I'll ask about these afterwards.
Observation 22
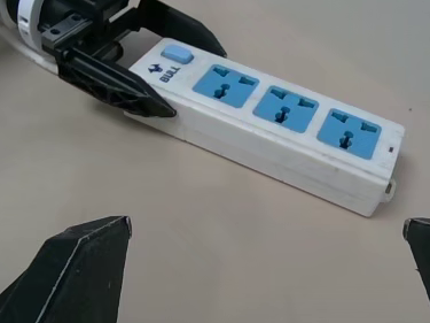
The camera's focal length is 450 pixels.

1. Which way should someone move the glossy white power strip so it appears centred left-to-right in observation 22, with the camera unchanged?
left
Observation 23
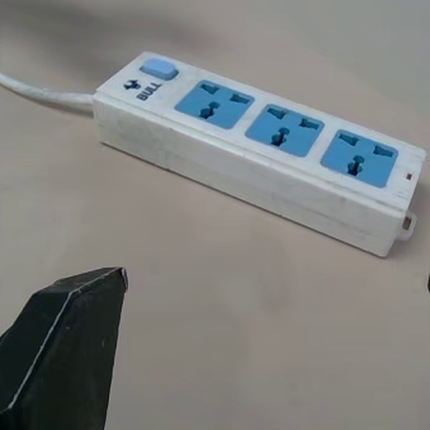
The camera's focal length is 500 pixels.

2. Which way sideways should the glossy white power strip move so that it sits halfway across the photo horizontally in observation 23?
right
